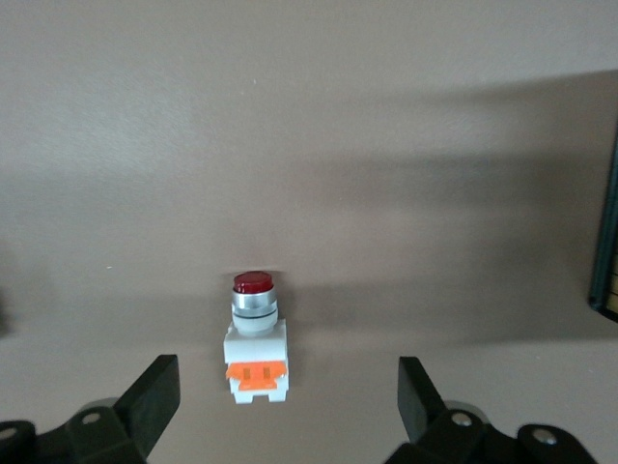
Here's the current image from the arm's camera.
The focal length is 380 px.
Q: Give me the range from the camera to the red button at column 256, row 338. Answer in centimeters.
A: 22.6 centimeters
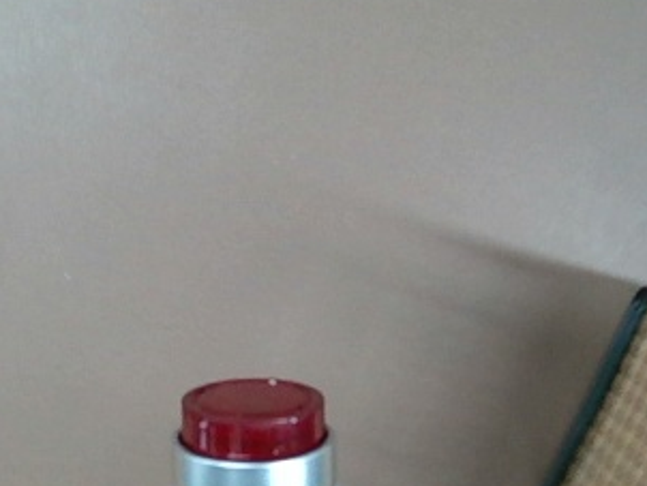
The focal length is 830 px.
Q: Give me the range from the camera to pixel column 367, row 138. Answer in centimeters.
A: 49.0 centimeters
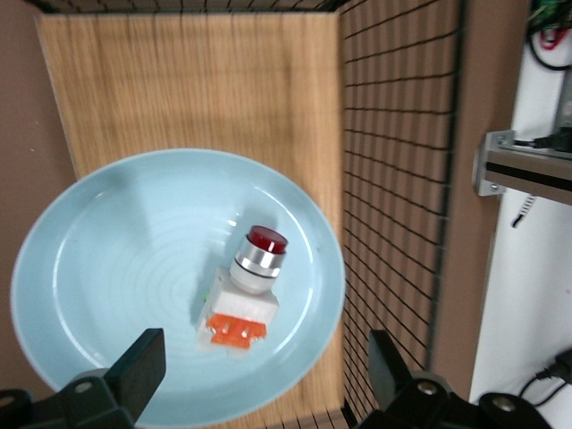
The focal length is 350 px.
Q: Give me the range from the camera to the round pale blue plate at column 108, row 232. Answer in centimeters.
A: 19.3 centimeters
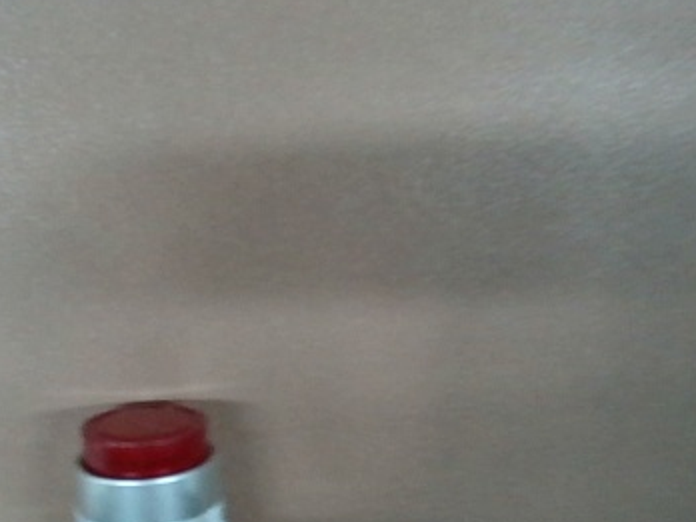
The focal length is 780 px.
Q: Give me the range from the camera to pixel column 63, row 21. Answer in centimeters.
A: 14.1 centimeters
